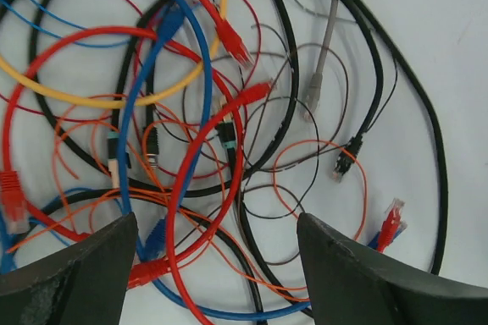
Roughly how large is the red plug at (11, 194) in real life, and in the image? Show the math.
Physical span ≈ 4.3 cm
Opposite edges: (6, 172), (20, 232)
Span in the image = sqrt((20 - 6)^2 + (232 - 172)^2) = 62 px
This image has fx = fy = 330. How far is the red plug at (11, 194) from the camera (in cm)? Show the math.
Distance from the camera = focal length * physical span / span in the image = 330 * 4.3 / 62 = 22.9 cm
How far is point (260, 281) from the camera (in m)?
0.27
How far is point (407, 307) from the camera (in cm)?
6.3
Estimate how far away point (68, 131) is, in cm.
24.6
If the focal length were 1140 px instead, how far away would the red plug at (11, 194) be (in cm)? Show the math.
Distance from the camera = focal length * physical span / span in the image = 1140 * 4.3 / 62 = 79.1 cm
